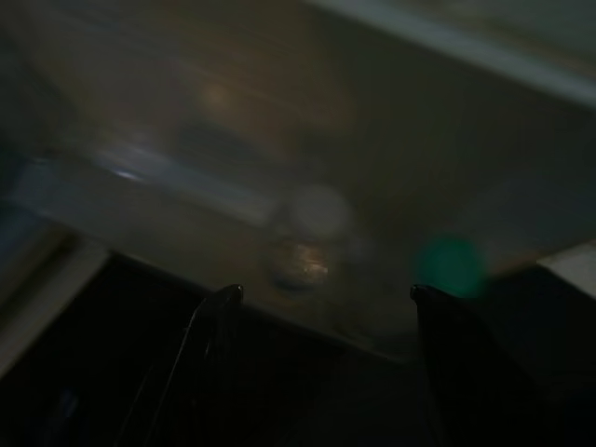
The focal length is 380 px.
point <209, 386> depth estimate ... 7.6 cm.
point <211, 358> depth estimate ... 8.0 cm.
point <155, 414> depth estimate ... 6.5 cm.
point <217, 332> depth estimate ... 8.4 cm.
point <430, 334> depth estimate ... 9.1 cm.
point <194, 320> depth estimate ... 8.4 cm.
